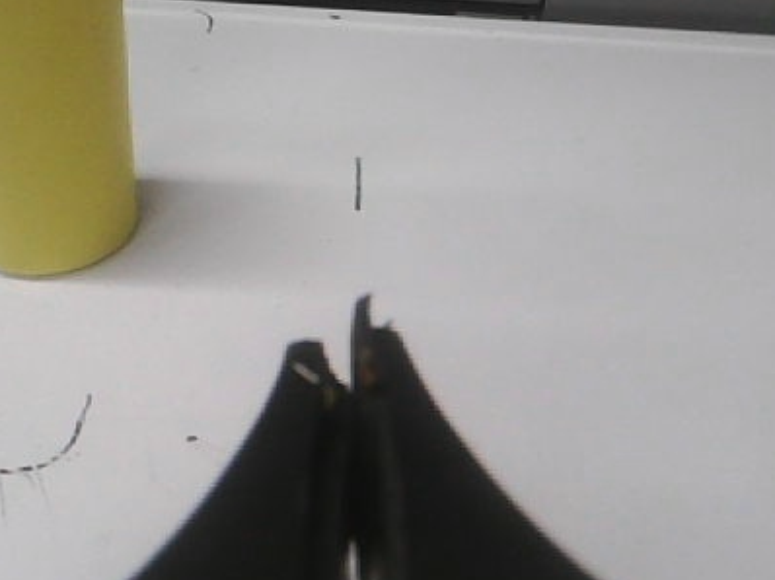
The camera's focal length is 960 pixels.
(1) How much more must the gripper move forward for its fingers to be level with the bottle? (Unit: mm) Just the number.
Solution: 183
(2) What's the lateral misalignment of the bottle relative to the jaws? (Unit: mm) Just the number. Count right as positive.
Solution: -94
